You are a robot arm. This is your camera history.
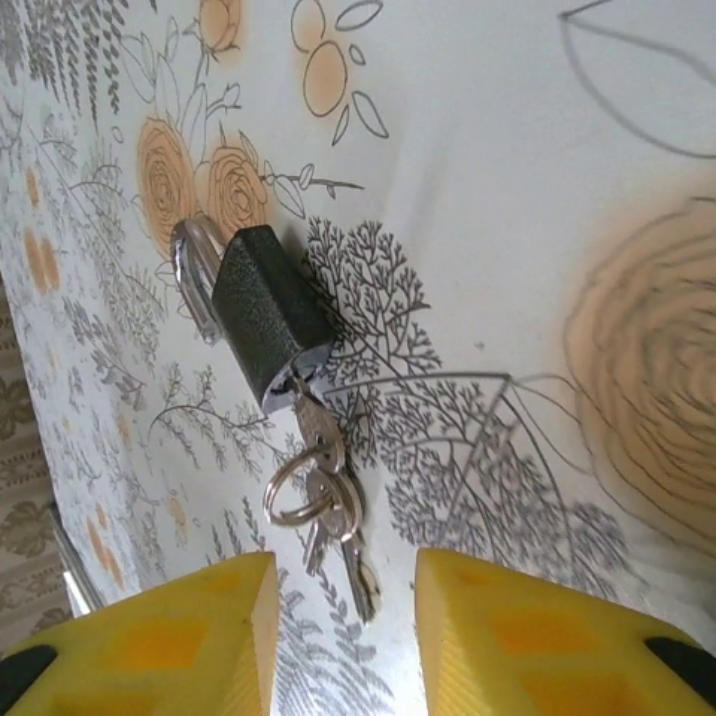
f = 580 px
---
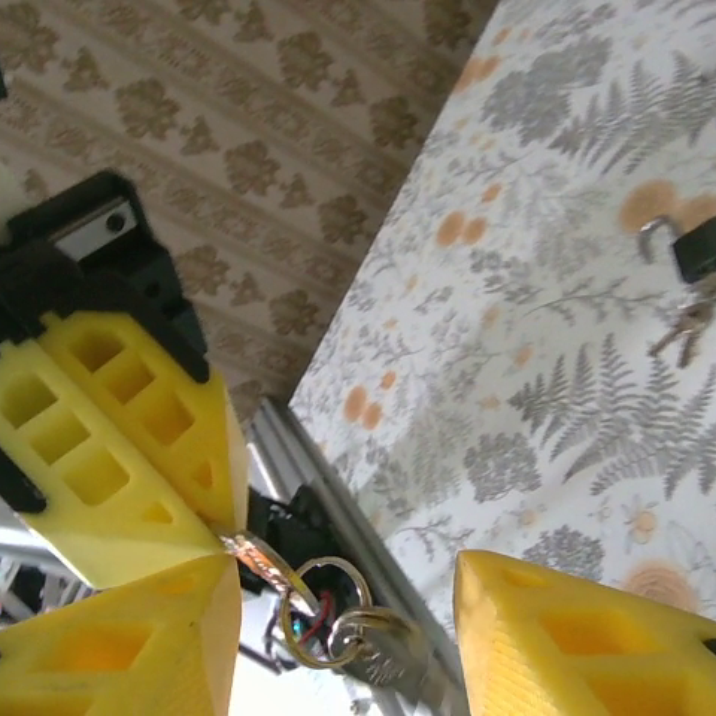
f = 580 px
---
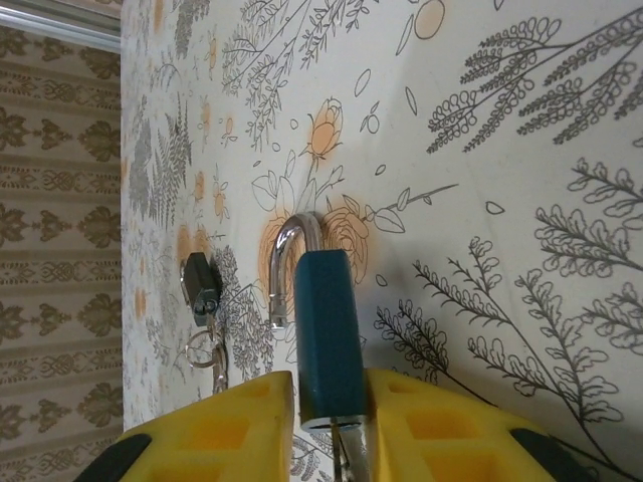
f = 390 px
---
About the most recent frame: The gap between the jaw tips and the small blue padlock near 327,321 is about two centimetres.
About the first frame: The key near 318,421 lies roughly four centimetres from the fingertips.
